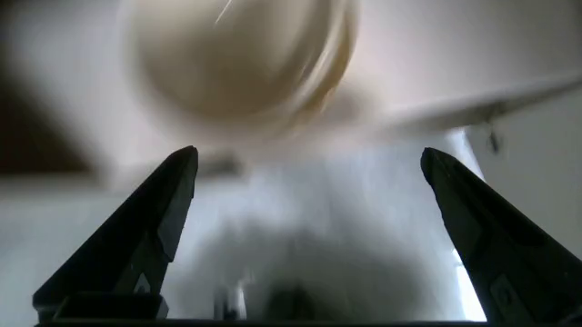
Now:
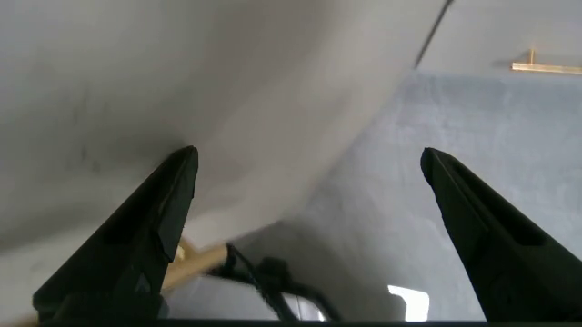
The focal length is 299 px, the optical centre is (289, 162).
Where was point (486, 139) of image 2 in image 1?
out of view
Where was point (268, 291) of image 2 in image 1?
out of view
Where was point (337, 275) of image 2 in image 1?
out of view
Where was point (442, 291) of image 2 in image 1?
out of view
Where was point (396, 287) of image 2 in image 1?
out of view
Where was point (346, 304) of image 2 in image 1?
out of view
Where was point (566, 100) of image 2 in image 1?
out of view
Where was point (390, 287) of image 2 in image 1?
out of view
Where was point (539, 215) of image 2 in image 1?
out of view
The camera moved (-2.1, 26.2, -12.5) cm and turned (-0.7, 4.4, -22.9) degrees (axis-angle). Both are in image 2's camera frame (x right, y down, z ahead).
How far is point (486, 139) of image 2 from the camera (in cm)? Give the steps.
Match in image 1: out of view, so can't triangulate
Estimated depth: about 65.4 cm
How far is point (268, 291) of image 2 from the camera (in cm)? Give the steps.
Match in image 1: out of view, so can't triangulate
Estimated depth: about 47.9 cm
